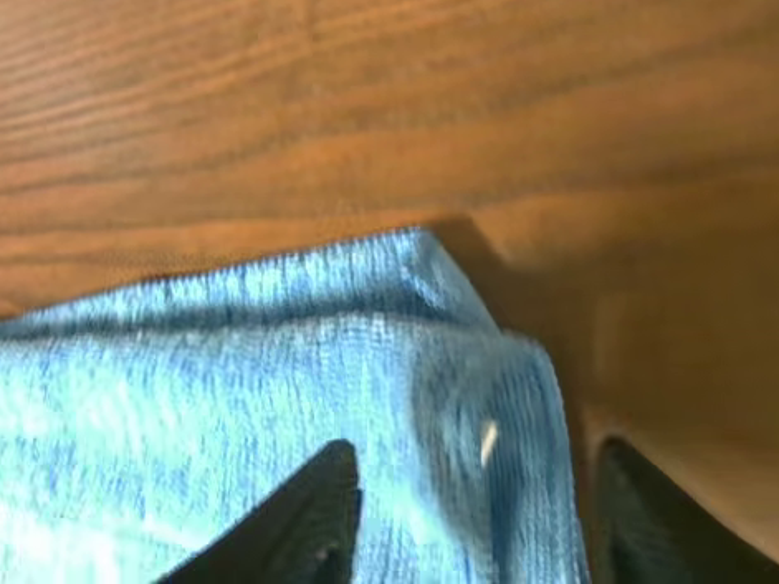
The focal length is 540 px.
left or right for the blue cloth seen at x=144, y=401
[A] left
[B] right
=> A
8.2 centimeters forward along the gripper axis — would that still leave it short of the blue cloth seen at x=144, y=401?
[A] No
[B] Yes
=> A
